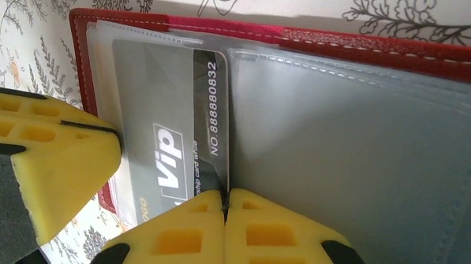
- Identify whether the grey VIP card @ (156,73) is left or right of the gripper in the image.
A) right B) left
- B
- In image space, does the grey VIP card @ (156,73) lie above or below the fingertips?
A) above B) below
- A
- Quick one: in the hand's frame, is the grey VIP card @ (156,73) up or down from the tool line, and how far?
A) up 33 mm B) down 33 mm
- A
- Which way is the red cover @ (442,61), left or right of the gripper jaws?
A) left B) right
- B
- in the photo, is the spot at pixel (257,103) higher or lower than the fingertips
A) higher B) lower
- A
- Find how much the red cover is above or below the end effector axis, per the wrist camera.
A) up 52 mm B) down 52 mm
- A
